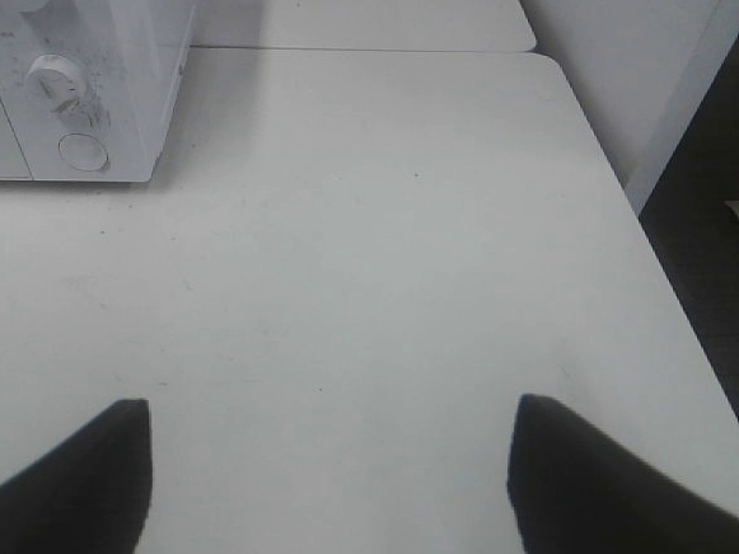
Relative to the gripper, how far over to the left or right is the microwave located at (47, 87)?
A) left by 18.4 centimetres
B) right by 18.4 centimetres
A) left by 18.4 centimetres

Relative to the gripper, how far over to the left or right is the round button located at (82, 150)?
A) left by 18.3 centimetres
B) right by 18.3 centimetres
A) left by 18.3 centimetres

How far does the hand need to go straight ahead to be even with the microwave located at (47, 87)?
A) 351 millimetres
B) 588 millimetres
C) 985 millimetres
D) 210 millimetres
A) 351 millimetres

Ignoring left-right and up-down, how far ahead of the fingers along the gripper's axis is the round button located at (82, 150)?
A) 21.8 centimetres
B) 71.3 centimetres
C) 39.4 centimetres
C) 39.4 centimetres

